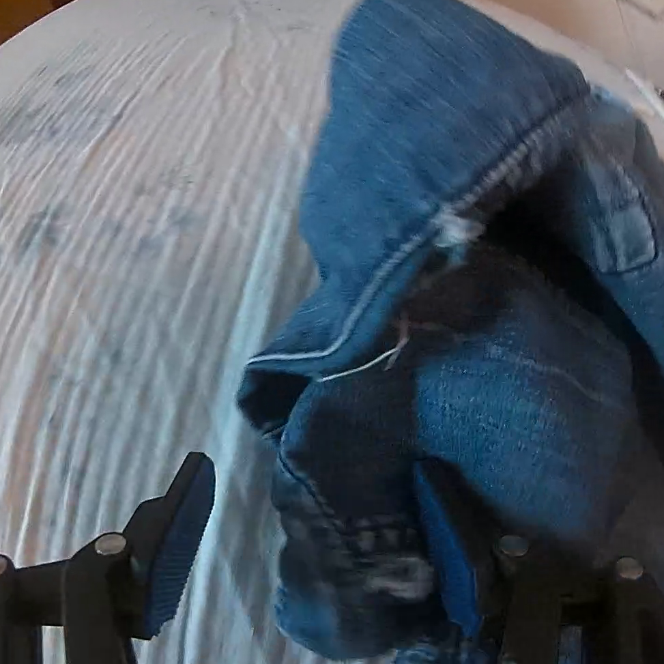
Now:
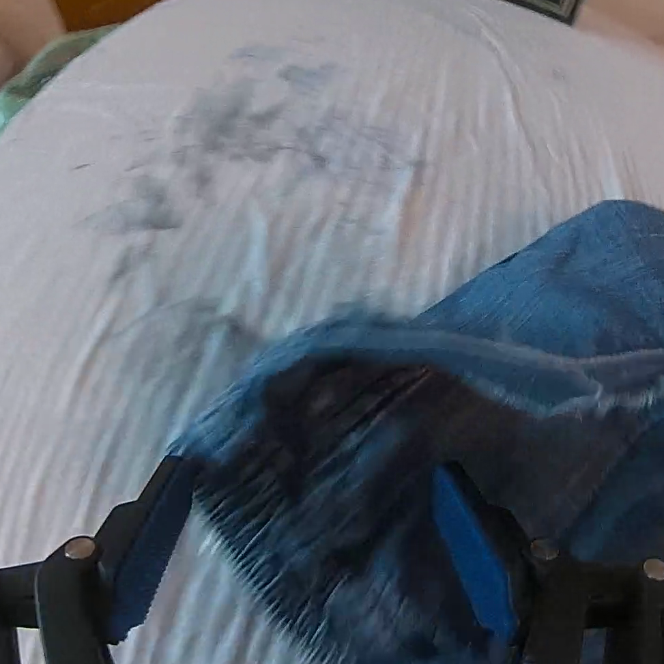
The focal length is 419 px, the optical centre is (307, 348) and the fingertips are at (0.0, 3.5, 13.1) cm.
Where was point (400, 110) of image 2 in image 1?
[123, 85]
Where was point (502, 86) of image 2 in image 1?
[222, 47]
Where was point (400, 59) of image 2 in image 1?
[146, 47]
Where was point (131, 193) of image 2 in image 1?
out of view
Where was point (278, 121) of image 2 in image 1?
[40, 115]
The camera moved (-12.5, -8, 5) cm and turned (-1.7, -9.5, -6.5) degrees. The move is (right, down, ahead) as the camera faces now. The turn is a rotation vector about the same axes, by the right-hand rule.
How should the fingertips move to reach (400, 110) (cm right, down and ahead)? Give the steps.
Same point in image 1: (123, 85)
Lens distortion: too large to triangulate
Estimated depth ≈ 20.6 cm
Right of the camera ≈ 5.3 cm
Down from the camera ≈ -13.6 cm
Offset = (right, down, depth) - fingertips = (5.3, -13.6, 20.6) - (0.0, 3.5, 13.1) = (5.3, -17.1, 7.5) cm
Is that point where the fingertips would close? no
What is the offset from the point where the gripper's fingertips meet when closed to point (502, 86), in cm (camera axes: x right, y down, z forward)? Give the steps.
Same point in image 1: (222, 47)
Lens distortion: too large to triangulate
Estimated depth ≈ 21.7 cm
Right of the camera ≈ 13.1 cm
Down from the camera ≈ -17.6 cm
Offset = (right, down, depth) - fingertips = (13.1, -17.6, 21.7) - (0.0, 3.5, 13.1) = (13.1, -21.1, 8.6) cm
Is that point where the fingertips would close? no
